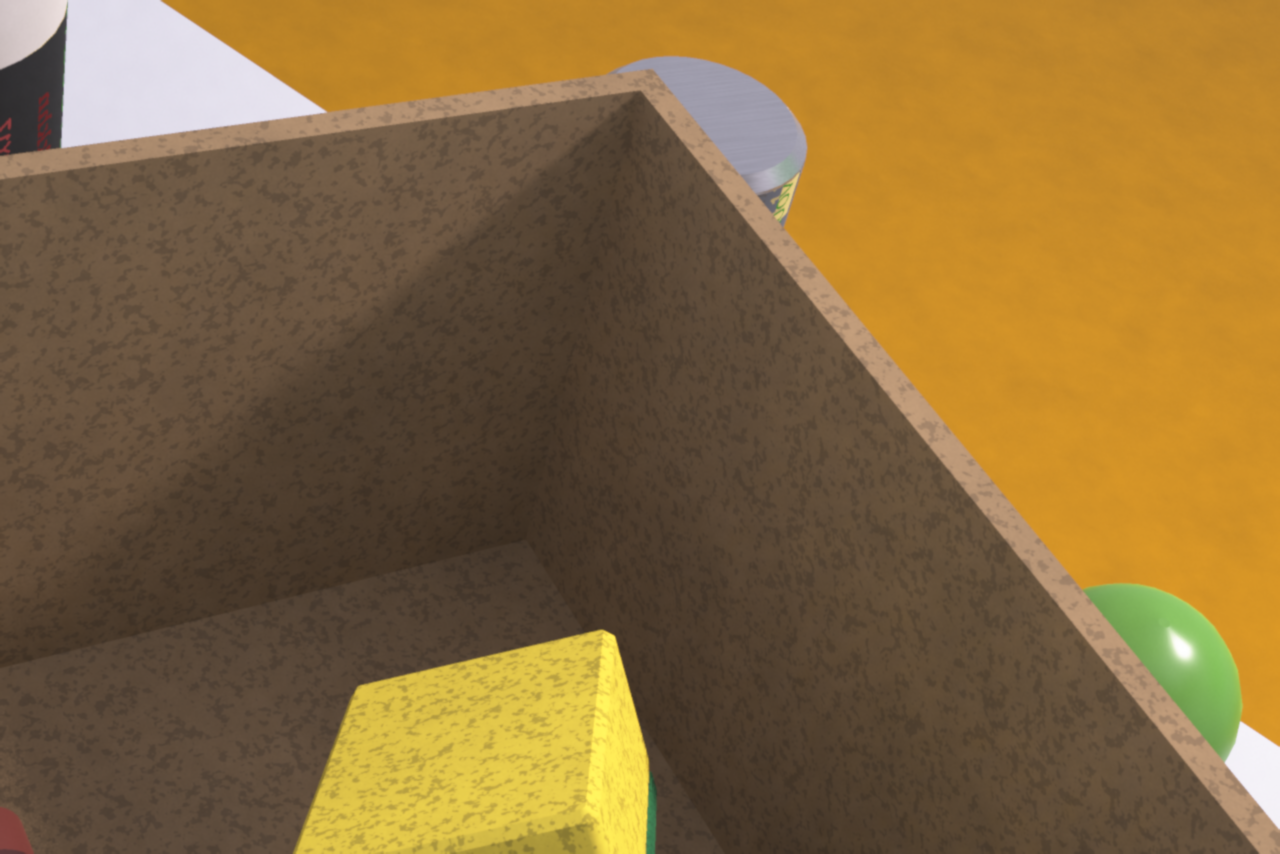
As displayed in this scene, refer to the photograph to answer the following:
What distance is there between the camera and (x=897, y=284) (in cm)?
229.6

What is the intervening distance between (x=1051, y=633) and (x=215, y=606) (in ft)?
0.86

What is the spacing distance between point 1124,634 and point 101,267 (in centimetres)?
29.1

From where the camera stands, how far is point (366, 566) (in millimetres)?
649

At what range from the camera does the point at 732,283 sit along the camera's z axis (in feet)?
1.80

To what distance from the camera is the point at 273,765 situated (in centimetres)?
59.7

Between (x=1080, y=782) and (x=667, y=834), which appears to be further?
(x=667, y=834)

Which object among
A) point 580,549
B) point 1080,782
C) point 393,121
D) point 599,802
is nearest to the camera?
point 599,802

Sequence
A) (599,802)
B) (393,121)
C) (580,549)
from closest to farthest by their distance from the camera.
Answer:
(599,802) → (393,121) → (580,549)

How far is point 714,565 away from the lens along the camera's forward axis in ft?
1.91

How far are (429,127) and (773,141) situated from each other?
0.14 m

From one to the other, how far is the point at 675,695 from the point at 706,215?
0.463 ft

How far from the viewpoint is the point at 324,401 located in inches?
23.27

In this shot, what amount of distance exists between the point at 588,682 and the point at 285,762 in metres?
0.17

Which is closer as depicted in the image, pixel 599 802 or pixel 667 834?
pixel 599 802

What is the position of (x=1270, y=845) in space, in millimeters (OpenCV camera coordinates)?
(120, 80, 426)

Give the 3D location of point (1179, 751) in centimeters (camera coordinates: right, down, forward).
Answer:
(10.6, 6.4, 43.9)

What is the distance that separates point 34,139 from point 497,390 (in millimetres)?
142

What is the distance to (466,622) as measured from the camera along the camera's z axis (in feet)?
2.13

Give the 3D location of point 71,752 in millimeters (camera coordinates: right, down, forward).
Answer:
(-150, 86, 587)

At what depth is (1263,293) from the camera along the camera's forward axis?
242.4 cm

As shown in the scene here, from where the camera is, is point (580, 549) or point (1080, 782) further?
point (580, 549)

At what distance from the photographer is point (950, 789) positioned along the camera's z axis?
509 mm
